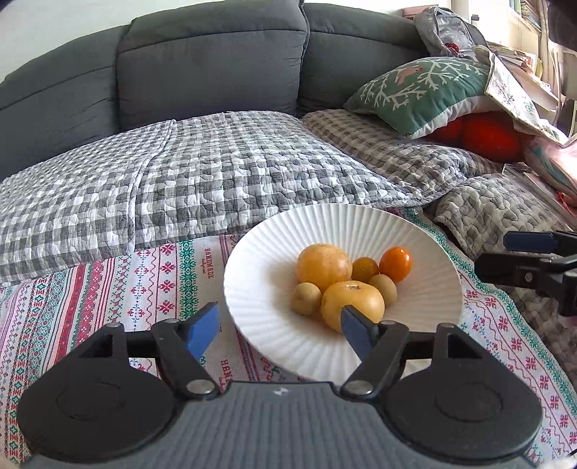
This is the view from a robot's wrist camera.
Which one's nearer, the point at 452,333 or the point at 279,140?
the point at 452,333
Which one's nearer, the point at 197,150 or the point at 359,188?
the point at 359,188
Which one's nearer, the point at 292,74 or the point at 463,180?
the point at 463,180
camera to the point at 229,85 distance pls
roughly 0.648 meters
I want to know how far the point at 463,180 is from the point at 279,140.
roughly 0.319 meters
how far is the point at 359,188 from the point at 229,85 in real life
roughly 0.547 meters
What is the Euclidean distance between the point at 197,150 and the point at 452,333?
roughly 0.443 meters
